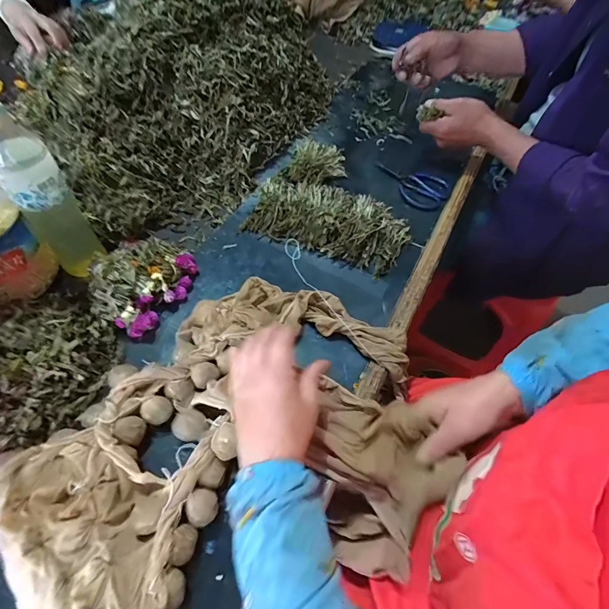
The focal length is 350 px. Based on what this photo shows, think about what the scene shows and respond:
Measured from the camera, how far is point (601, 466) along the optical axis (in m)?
0.209

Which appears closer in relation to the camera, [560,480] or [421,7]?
[560,480]

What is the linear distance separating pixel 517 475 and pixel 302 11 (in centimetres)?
127.6

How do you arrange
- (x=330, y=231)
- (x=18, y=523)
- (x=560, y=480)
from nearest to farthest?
(x=560, y=480)
(x=18, y=523)
(x=330, y=231)

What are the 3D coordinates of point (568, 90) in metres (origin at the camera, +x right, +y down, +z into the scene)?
(0.392, -0.317, 0.522)

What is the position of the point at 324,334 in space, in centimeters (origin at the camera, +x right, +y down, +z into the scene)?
(2.7, 4.1, 47.2)

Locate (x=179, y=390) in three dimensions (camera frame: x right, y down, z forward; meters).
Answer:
(-0.142, 0.097, 0.400)

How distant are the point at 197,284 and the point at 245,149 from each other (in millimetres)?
275

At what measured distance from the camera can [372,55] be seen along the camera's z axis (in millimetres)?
948

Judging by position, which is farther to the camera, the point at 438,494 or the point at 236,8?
the point at 236,8

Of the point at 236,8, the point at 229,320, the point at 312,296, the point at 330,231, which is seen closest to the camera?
the point at 229,320

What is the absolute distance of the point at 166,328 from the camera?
1.577ft

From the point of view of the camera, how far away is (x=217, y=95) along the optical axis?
600 mm

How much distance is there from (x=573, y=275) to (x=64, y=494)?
0.879 metres

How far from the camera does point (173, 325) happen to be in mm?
485

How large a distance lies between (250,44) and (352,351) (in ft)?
1.982

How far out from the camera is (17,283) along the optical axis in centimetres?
45.2

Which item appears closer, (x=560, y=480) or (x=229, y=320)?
(x=560, y=480)

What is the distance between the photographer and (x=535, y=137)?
581mm

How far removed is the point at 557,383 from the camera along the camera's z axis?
1.151ft

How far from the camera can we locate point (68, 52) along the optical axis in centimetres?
72.3

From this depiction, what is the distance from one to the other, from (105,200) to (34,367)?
27.9 centimetres

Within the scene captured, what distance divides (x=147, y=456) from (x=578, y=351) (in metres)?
0.462
